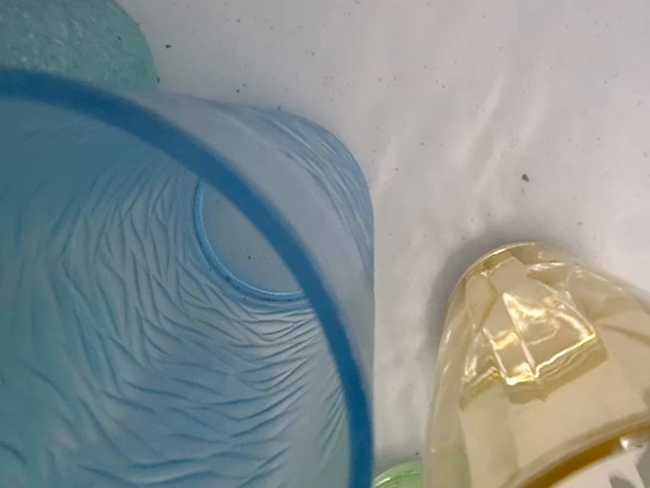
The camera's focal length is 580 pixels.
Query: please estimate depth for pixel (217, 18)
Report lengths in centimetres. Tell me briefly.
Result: From the lens, pixel (217, 18) is about 19.8 cm away.
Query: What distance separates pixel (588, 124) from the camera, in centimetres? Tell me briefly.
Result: Seen from the camera, pixel (588, 124) lies at a depth of 18.5 cm.
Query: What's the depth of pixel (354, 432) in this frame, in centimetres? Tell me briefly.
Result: Along the camera's viewing axis, pixel (354, 432) is 7.1 cm out.
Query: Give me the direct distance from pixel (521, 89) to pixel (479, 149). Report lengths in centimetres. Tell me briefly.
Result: The actual distance between pixel (521, 89) and pixel (479, 149) is close to 2.3 cm.
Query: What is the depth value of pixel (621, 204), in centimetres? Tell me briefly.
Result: Along the camera's viewing axis, pixel (621, 204) is 18.9 cm out.
